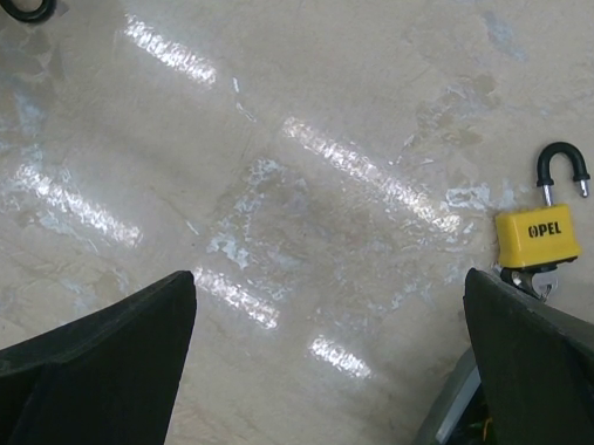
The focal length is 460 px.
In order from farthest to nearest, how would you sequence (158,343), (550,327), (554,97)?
(554,97) > (158,343) > (550,327)

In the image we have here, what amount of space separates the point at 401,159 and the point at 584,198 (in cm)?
13.0

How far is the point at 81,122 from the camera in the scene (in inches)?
12.39

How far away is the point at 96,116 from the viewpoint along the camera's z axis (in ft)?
1.030

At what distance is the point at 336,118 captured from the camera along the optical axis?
0.306 m

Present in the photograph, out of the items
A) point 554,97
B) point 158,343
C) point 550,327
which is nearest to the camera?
point 550,327

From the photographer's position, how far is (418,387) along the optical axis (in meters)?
0.318

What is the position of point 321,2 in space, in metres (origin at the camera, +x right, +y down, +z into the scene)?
(0.016, -0.144, 0.301)

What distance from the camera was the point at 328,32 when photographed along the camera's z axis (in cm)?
30.2

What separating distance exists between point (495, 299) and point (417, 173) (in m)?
0.199

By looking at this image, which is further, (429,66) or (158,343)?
(429,66)

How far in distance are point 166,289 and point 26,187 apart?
0.805ft

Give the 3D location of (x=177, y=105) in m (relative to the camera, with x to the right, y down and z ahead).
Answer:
(-0.078, -0.077, 0.311)

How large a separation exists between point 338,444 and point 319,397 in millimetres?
38

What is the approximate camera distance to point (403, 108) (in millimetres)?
303

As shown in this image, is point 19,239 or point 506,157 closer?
point 506,157

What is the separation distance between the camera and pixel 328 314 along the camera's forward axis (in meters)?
0.317

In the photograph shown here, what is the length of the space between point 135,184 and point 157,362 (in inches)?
8.61

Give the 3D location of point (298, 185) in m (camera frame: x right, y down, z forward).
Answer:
(0.001, -0.025, 0.311)

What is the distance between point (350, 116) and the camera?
0.305 m

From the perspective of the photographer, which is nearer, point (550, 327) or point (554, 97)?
point (550, 327)

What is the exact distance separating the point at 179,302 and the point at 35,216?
0.235 metres

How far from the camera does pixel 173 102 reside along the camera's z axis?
31.1 centimetres
